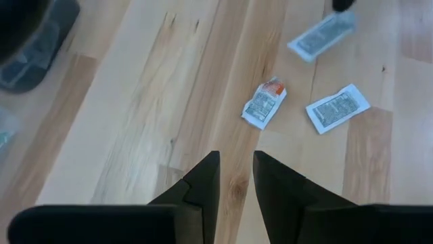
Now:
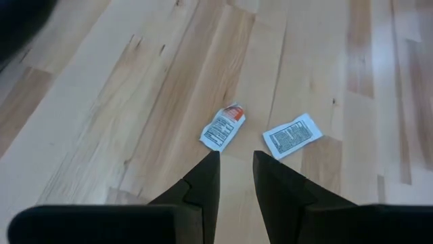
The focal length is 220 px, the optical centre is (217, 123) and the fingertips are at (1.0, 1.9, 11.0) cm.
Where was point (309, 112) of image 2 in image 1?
[355, 83]
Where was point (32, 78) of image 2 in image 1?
[80, 65]
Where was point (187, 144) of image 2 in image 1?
[230, 121]
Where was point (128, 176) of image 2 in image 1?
[175, 154]
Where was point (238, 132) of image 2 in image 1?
[280, 107]
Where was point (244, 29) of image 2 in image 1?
out of view
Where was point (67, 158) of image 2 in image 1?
[119, 141]
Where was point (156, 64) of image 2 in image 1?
[192, 40]
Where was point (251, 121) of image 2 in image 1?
[293, 95]
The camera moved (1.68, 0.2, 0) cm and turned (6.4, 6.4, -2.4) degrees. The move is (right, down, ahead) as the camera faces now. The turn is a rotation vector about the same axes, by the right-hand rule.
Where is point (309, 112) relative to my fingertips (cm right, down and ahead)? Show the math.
Match in image 1: (355, 83)
Lens distortion: small, but the parallax is too slight for a reliable depth
Depth ≈ 25.4 cm
Right of the camera = (x - centre x) · depth / focal length = (309 - 217) · 25.4 / 220 = 10.6 cm
Down from the camera = (y - centre y) · depth / focal length = (112 - 123) · 25.4 / 220 = -1.3 cm
Offset = (right, down, depth) - fingertips = (10.6, -1.3, 25.4) - (1.0, 1.9, 11.0) = (9.6, -3.2, 14.4) cm
Would closing now pinch that exact spot? no
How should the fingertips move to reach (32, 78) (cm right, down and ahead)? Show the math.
Match in image 1: (80, 65)
Lens distortion: small, but the parallax is too slight for a reliable depth
Depth ≈ 21.0 cm
Right of the camera ≈ -17.9 cm
Down from the camera ≈ -4.4 cm
Offset = (right, down, depth) - fingertips = (-17.9, -4.4, 21.0) - (1.0, 1.9, 11.0) = (-18.9, -6.3, 10.0) cm
Would closing now pinch that exact spot? no
